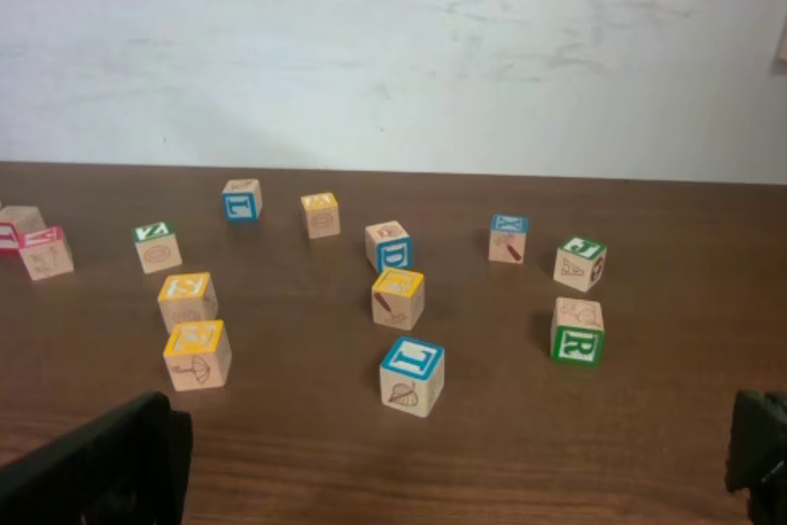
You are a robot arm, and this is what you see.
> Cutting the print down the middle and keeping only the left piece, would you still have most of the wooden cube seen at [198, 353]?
yes
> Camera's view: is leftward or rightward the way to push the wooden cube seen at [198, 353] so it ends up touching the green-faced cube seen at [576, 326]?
rightward
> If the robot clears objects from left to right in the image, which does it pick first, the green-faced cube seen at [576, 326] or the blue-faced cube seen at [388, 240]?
the blue-faced cube
